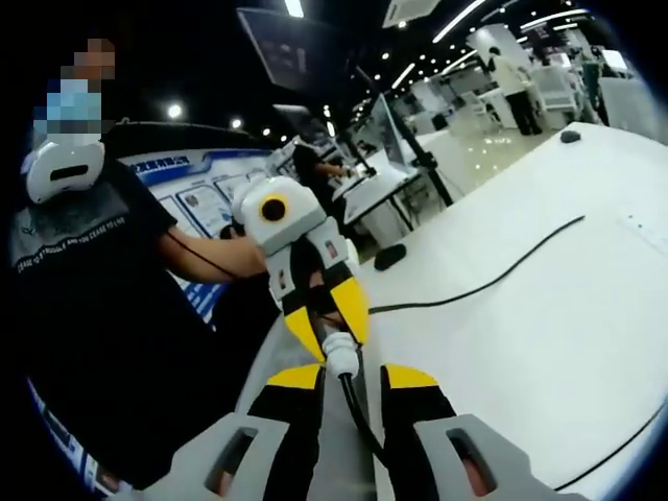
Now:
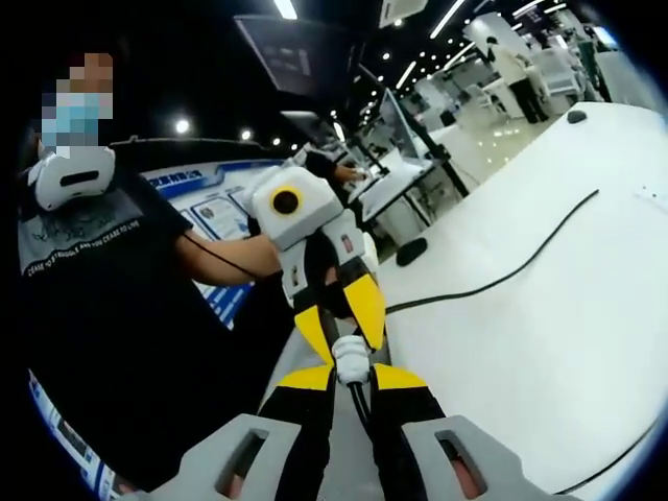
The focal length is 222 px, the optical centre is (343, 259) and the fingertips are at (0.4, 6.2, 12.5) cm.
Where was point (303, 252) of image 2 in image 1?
[288, 257]
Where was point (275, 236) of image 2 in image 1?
[261, 242]
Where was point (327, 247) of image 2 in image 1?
[312, 253]
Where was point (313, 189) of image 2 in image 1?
[299, 198]
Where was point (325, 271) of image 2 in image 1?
[309, 275]
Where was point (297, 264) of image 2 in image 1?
[284, 268]
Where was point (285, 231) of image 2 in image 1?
[271, 237]
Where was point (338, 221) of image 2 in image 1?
[322, 228]
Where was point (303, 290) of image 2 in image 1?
[290, 293]
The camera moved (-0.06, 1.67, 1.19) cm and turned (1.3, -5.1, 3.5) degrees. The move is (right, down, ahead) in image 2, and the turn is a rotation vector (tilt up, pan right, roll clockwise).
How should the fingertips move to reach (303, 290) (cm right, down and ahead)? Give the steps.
Same point in image 1: (290, 293)
Lens distortion: too large to triangulate
Depth by eye ≈ 17.7 cm
Right of the camera = (x − centre x) × depth ÷ focal length = (303 − 343) × 17.7 ÷ 222 = -3.2 cm
Down from the camera = (y − centre y) × depth ÷ focal length = (290 − 259) × 17.7 ÷ 222 = 2.5 cm
Offset = (right, down, depth) − fingertips = (-3.2, 2.5, 17.7) − (0.4, 6.2, 12.5) = (-3.6, -3.7, 5.2) cm
If I closed now, would that point be between the fingertips? no
